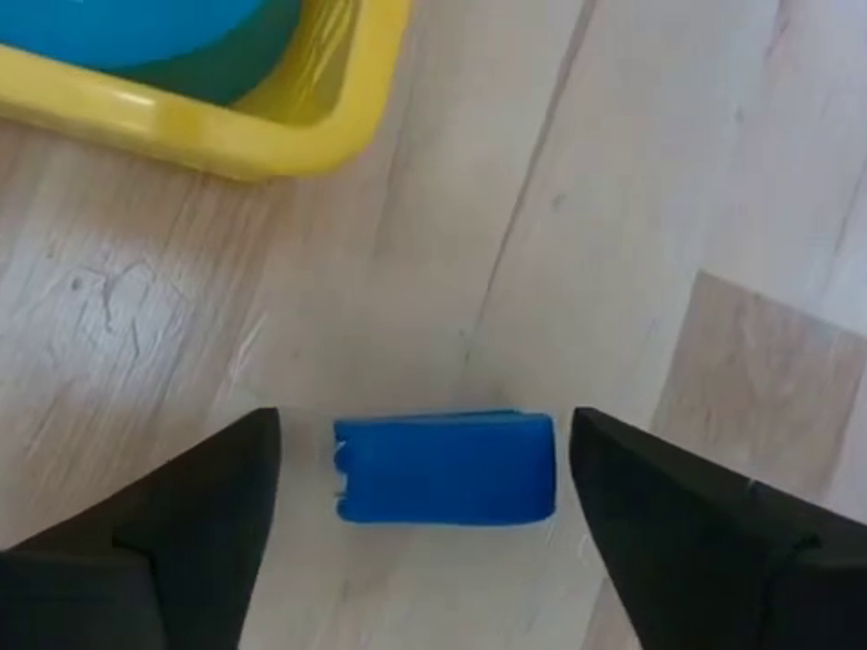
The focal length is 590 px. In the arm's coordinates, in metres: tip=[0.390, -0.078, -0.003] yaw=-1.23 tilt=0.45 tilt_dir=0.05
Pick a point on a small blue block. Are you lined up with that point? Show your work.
Small blue block: at (457, 468)
Spot straight below the gripper: (429, 432)
Offset right in the picture ≈ 0.003 m
Offset up in the picture ≈ -0.004 m
Picture right, in the arm's axes = (cos(yaw), sin(yaw)) = (cos(-1.23), sin(-1.23)) = (0.334, -0.942)
Picture up, in the arm's axes = (-sin(yaw), cos(yaw)) = (0.942, 0.334)
Move = offset right × picture right + offset up × picture up = 0.003 × (0.334, -0.942) + (-0.004) × (0.942, 0.334) = (-0.003, -0.004) m
Target = tip + move = (0.390, -0.078) + (-0.003, -0.004) = (0.387, -0.082) m
Distance to move = √((-0.003)² + (-0.004)²) = 0.005 m
Lined up (within 0.02 m)? 0.005 < 0.02, so yes
